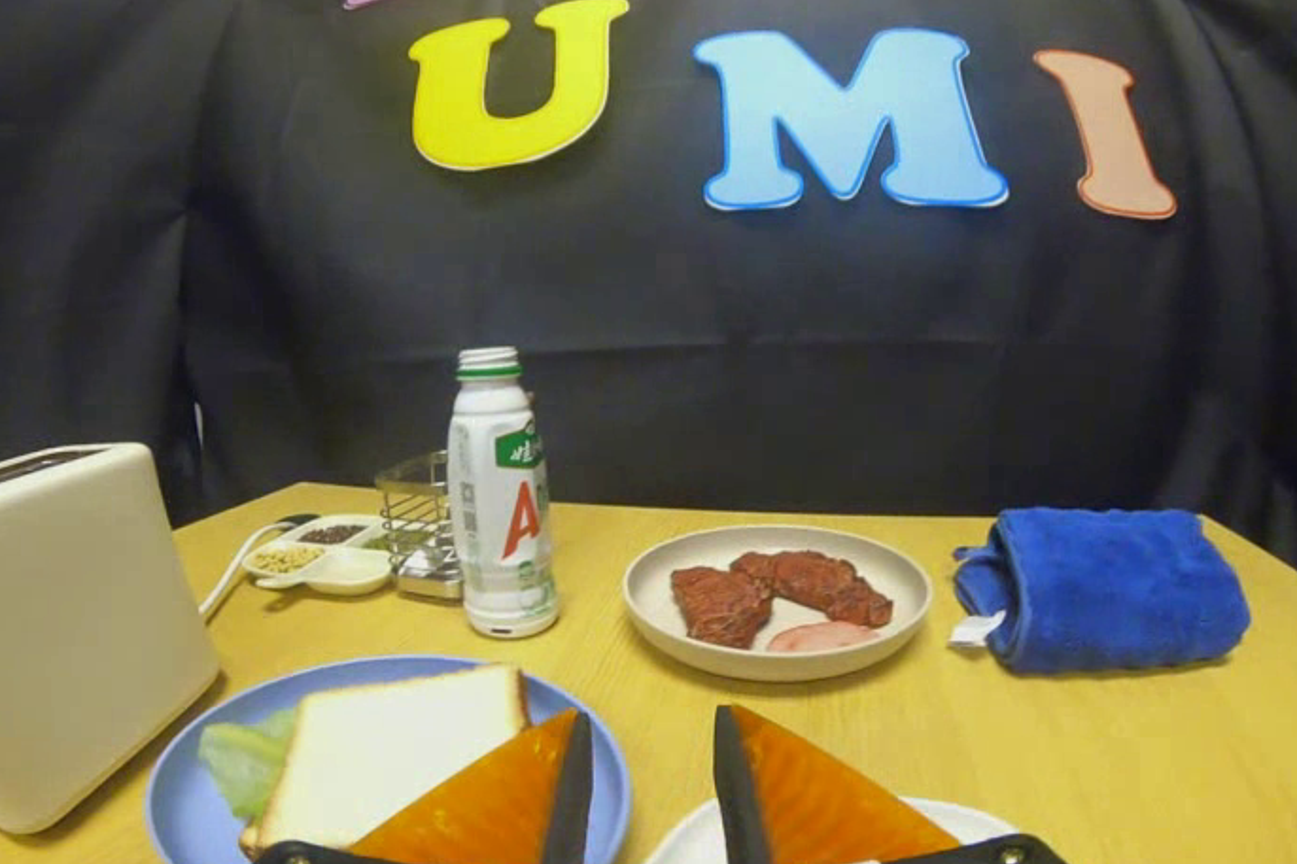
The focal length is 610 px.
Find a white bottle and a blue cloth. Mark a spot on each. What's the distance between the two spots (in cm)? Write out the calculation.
White bottle: pixel (496, 443), depth ~ 35.3 cm
Blue cloth: pixel (1108, 585), depth ~ 27.0 cm
Difference across the image ~ 37.1 cm
Depth difference = 35.3 - 27.0 = 8.3 cm
Straight-line distance = sqrt(difference across the image**2 + depth difference**2) = sqrt(37.1**2 + 8.3**2) = 38.0 cm
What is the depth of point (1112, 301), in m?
0.533
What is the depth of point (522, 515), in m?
0.368
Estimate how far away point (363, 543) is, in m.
0.524
